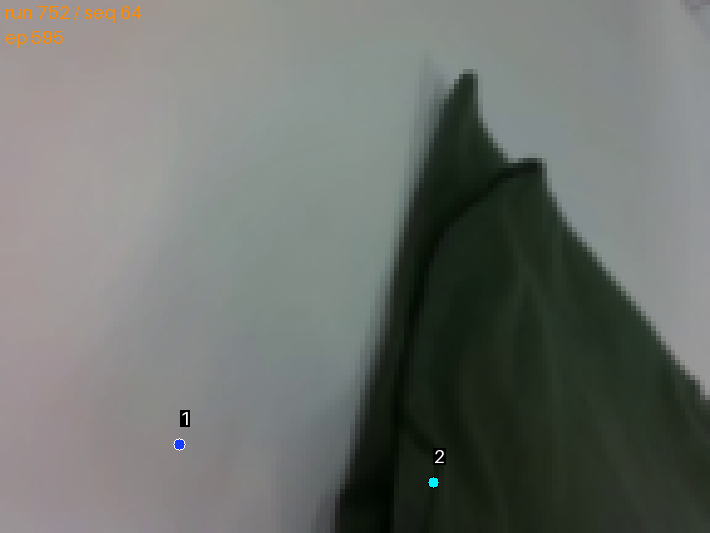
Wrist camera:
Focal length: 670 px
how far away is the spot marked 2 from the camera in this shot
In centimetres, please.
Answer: About 19 centimeters.
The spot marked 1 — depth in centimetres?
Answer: About 16 centimeters.
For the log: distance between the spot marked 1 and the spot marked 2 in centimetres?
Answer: About 7 centimeters.
